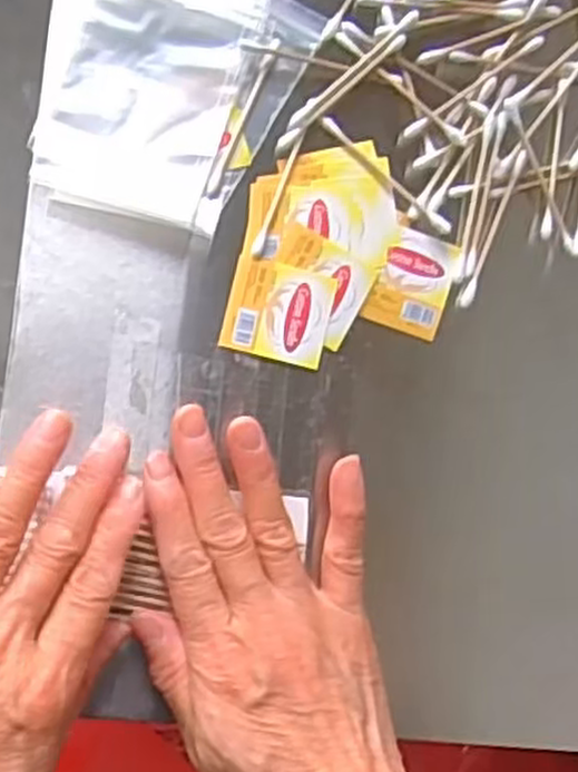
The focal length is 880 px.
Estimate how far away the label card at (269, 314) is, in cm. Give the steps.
Opposite edges: (227, 300), (327, 325)
True size ≈ 4.3 cm
Apparent size = √((327 − 227)² + (325 − 300)²) = 103 px
Depth = focal length × true size ÷ apparent size = 880 × 4.3 ÷ 103 = 36.7 cm
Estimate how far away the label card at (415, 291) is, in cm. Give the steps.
Opposite edges: (430, 235), (395, 331)
True size ≈ 4.3 cm
Apparent size = √((430 − 395)² + (331 − 235)²) = 102 px
Depth = focal length × true size ÷ apparent size = 880 × 4.3 ÷ 102 = 37.1 cm
